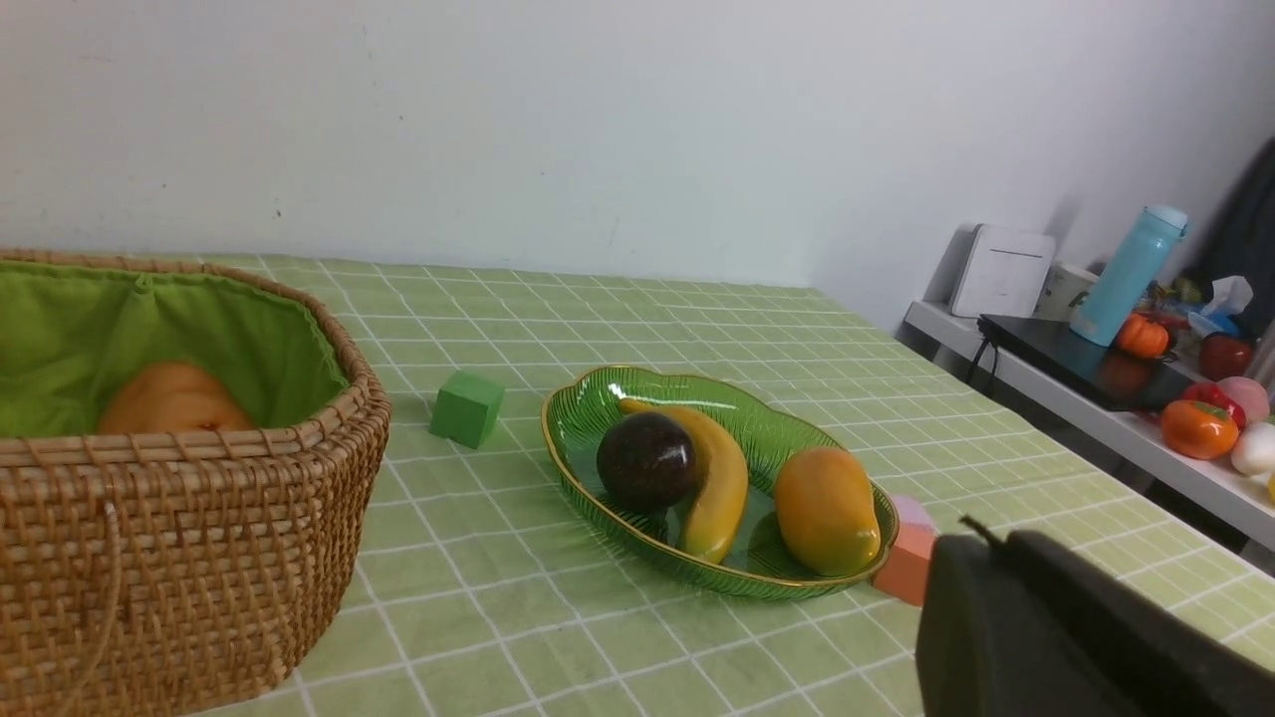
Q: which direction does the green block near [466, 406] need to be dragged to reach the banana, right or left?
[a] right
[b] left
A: a
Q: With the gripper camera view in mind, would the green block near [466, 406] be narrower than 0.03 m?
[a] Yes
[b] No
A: b
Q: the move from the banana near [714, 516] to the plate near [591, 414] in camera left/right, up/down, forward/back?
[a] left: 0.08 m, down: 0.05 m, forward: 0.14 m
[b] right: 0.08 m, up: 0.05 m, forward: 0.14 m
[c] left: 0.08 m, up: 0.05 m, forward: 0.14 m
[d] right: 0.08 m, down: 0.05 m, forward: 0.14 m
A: c
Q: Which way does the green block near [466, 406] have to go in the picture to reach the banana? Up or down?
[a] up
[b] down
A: b
